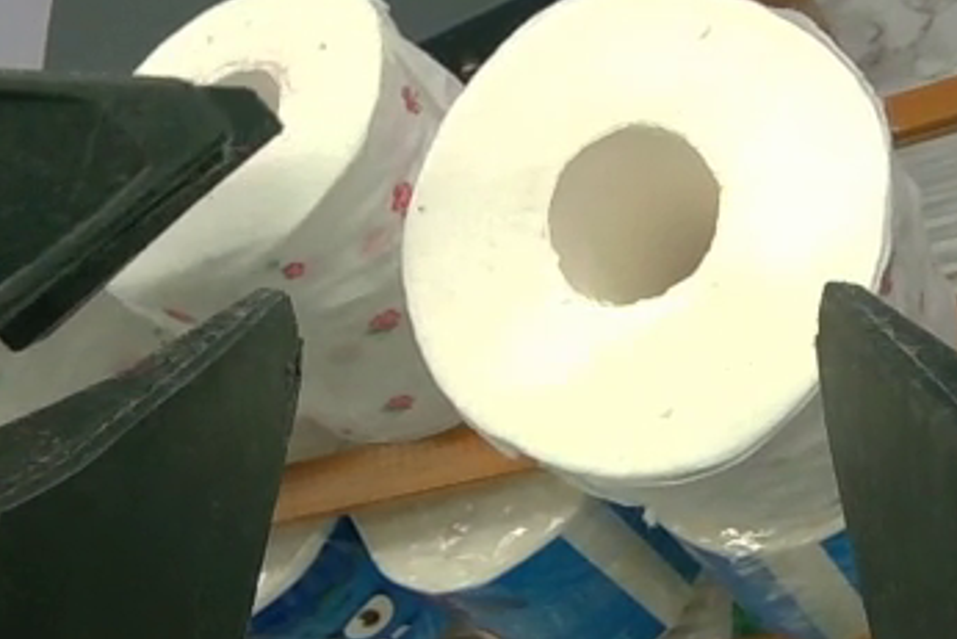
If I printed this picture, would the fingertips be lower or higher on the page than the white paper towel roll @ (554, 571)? higher
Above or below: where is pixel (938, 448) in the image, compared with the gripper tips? below
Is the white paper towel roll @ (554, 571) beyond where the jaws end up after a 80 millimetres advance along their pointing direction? no
